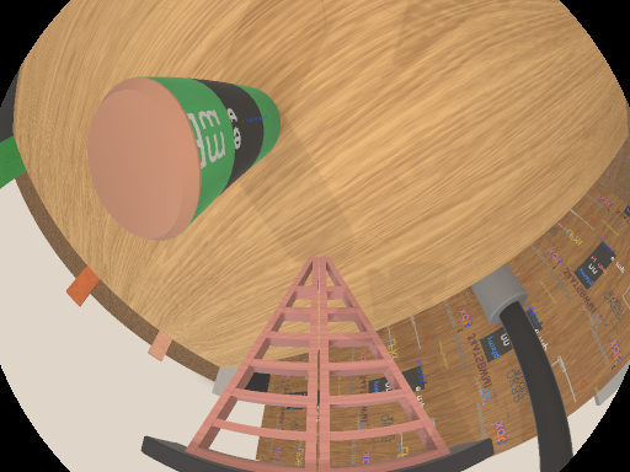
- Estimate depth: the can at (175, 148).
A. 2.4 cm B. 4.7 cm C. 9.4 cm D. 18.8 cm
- B
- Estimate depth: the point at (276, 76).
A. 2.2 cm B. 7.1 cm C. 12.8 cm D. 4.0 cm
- C
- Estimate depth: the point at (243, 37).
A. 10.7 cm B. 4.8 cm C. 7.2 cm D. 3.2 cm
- A
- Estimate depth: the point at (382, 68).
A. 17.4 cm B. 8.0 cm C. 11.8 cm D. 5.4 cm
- C
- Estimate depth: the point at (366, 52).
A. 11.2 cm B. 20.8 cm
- A
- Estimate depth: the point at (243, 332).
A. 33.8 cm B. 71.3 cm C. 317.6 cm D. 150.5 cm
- A
